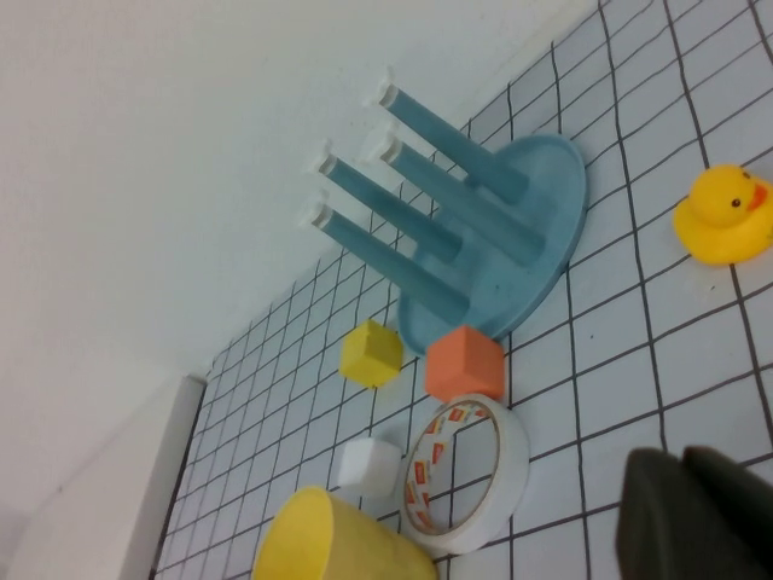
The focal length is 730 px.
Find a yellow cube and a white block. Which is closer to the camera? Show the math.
Yellow cube: pixel (371, 353), depth ≈ 48.3 cm
White block: pixel (368, 470), depth ≈ 43.3 cm
Depths: 43.3 < 48.3
Answer: white block
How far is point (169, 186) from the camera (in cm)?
67.0
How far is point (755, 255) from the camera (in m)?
0.32
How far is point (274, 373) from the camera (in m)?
0.67
